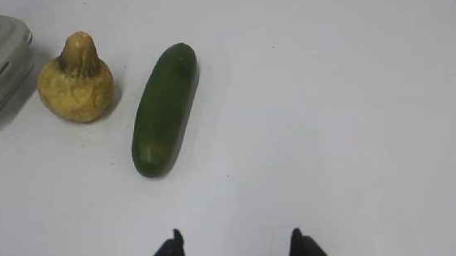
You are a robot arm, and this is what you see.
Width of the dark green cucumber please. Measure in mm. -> About 52 mm
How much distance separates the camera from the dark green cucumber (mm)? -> About 395 mm
